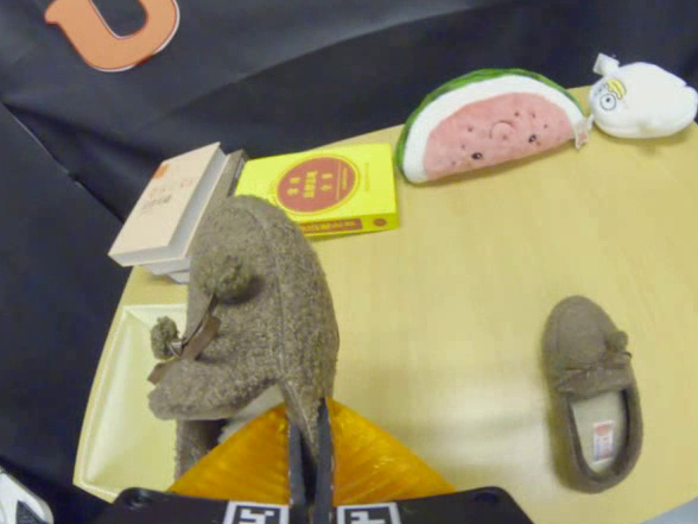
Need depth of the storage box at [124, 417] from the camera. I'd estimate 0.348 meters.
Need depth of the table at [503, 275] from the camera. I'd estimate 0.449 meters.
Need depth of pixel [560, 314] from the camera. I'd estimate 0.356 meters.
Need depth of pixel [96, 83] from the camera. I'd estimate 0.682 meters.
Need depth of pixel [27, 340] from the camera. I'd estimate 0.725 meters.
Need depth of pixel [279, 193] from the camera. I'd estimate 0.596 meters.
